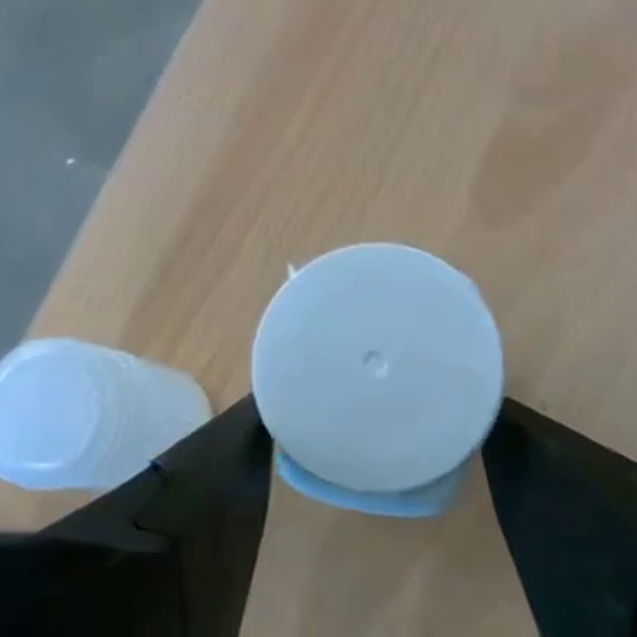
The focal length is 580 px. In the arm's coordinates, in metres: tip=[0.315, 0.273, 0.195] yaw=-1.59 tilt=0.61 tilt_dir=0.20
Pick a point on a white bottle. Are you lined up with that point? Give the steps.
White bottle: at (377, 365)
Spot straight below the gripper: (389, 422)
Offset right in the image ≈ 0.000 m
Offset up in the image ≈ 0.007 m
Image right, in the arm's axes = (cos(yaw), sin(yaw)) = (cos(-1.59), sin(-1.59)) = (-0.019, -1.000)
Image up, in the arm's axes = (-sin(yaw), cos(yaw)) = (1.000, -0.019)
Move = offset right × image right + offset up × image up = 0.000 × (-0.019, -1.000) + 0.007 × (1.000, -0.019) = (0.007, 0.000) m
New position = tip + move = (0.315, 0.273) + (0.007, 0.000) = (0.322, 0.273) m
Distance to move = √(0.007² + 0.000²) = 0.007 m
Lined up (within 0.02 m)? 0.007 < 0.02, so yes
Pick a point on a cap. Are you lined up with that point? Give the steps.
Cap: at (475, 445)
Spot straight below the gripper: (389, 422)
Offset right in the image ≈ 0.014 m
Offset up in the image ≈ -0.005 m
Image right, in the arm's axes = (cos(yaw), sin(yaw)) = (cos(-1.59), sin(-1.59)) = (-0.019, -1.000)
Image up, in the arm's axes = (-sin(yaw), cos(yaw)) = (1.000, -0.019)
Move = offset right × image right + offset up × image up = 0.014 × (-0.019, -1.000) + (-0.005) × (1.000, -0.019) = (-0.005, -0.014) m
New position = tip + move = (0.315, 0.273) + (-0.005, -0.014) = (0.310, 0.259) m
Distance to move = √((-0.005)² + (-0.014)²) = 0.015 m
Lined up (within 0.02 m)? 0.015 < 0.02, so yes
